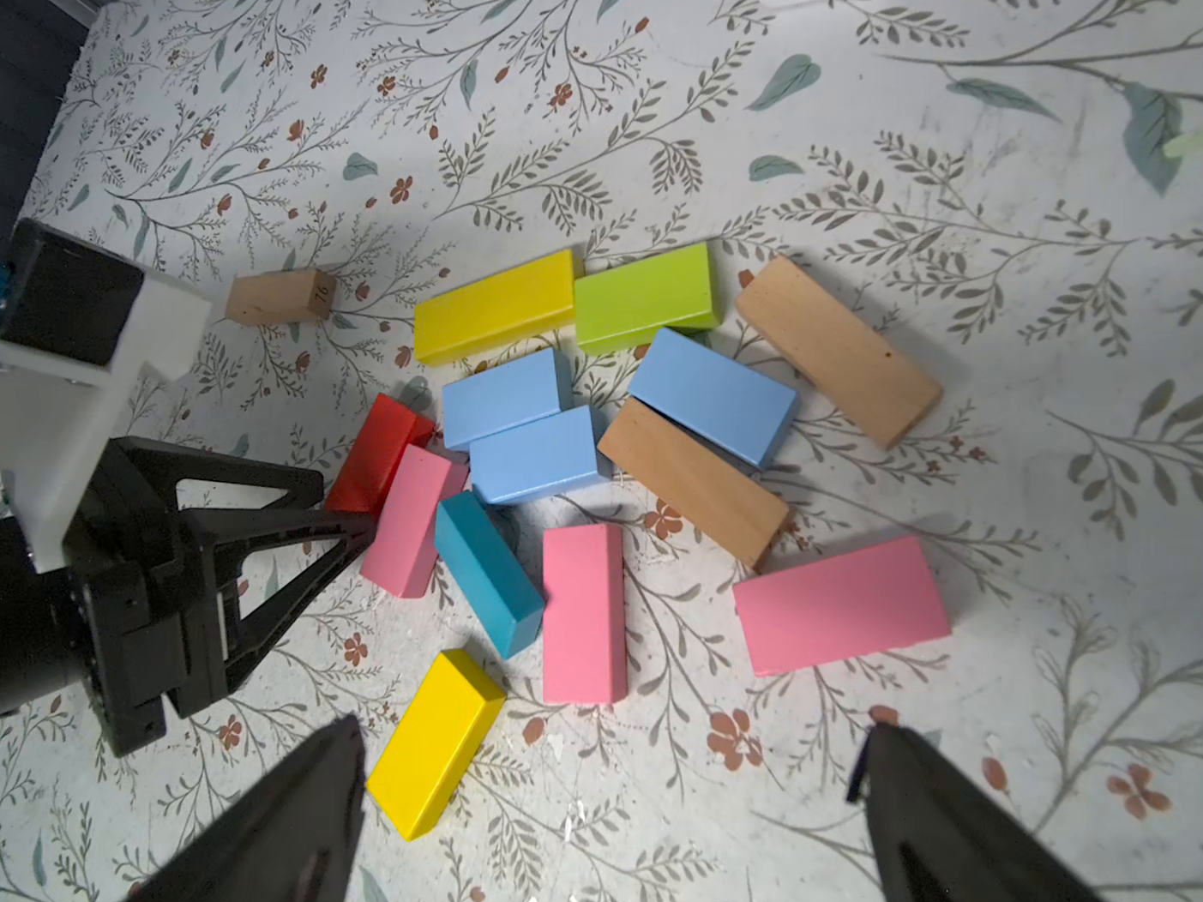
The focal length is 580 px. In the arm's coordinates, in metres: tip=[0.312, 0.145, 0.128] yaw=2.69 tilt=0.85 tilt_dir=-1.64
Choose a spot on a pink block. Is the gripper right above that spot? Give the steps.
Pink block: at (853, 604)
Going straight down, the gripper lands at: (756, 691)
Error right in the image ~ 0.035 m
Error up in the image ~ 0.026 m
Image right, in the arm's axes = (cos(yaw), sin(yaw)) = (cos(2.69), sin(2.69)) = (-0.900, 0.436)
Image up, in the arm's axes = (-sin(yaw), cos(yaw)) = (-0.436, -0.900)
Move = error right * image right + error up * image up = 0.035 * (-0.900, 0.436) + 0.026 * (-0.436, -0.900) = (-0.043, -0.008) m
New position = tip + move = (0.312, 0.145) + (-0.043, -0.008) = (0.269, 0.137) m
Length of the move = sqrt((-0.043)**2 + (-0.008)**2) = 0.044 m
Lined up (within 0.02 m)? 0.044 >= 0.02, so no
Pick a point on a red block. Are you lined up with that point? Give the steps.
Red block: at (396, 429)
Going straight down, the gripper lands at: (756, 691)
Error right in the image ~ -0.162 m
Error up in the image ~ 0.102 m
Image right, in the arm's axes = (cos(yaw), sin(yaw)) = (cos(2.69), sin(2.69)) = (-0.900, 0.436)
Image up, in the arm's axes = (-sin(yaw), cos(yaw)) = (-0.436, -0.900)
Move = error right * image right + error up * image up = -0.162 * (-0.900, 0.436) + 0.102 * (-0.436, -0.900) = (0.101, -0.162) m
New position = tip + move = (0.312, 0.145) + (0.101, -0.162) = (0.413, -0.017) m
Length of the move = sqrt(0.101**2 + (-0.162)**2) = 0.191 m
Lined up (within 0.02 m)? 0.191 >= 0.02, so no
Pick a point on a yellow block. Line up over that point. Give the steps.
Yellow block: at (436, 741)
Going straight down, the gripper lands at: (756, 691)
Error right in the image ~ -0.125 m
Error up in the image ~ -0.022 m
Image right, in the arm's axes = (cos(yaw), sin(yaw)) = (cos(2.69), sin(2.69)) = (-0.900, 0.436)
Image up, in the arm's axes = (-sin(yaw), cos(yaw)) = (-0.436, -0.900)
Move = error right * image right + error up * image up = -0.125 * (-0.900, 0.436) + (-0.022) * (-0.436, -0.900) = (0.122, -0.035) m
New position = tip + move = (0.312, 0.145) + (0.122, -0.035) = (0.434, 0.110) m
Length of the move = sqrt(0.122**2 + (-0.035)**2) = 0.127 m
Lined up to begin with (within 0.02 m)? 0.127 >= 0.02, so no
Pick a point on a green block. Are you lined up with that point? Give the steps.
Green block: at (653, 294)
Going straight down, the gripper lands at: (756, 691)
Error right in the image ~ -0.030 m
Error up in the image ~ 0.142 m
Image right, in the arm's axes = (cos(yaw), sin(yaw)) = (cos(2.69), sin(2.69)) = (-0.900, 0.436)
Image up, in the arm's axes = (-sin(yaw), cos(yaw)) = (-0.436, -0.900)
Move = error right * image right + error up * image up = -0.030 * (-0.900, 0.436) + 0.142 * (-0.436, -0.900) = (-0.035, -0.141) m
New position = tip + move = (0.312, 0.145) + (-0.035, -0.141) = (0.277, 0.004) m
Length of the move = sqrt((-0.035)**2 + (-0.141)**2) = 0.145 m
Lined up (within 0.02 m)? 0.145 >= 0.02, so no
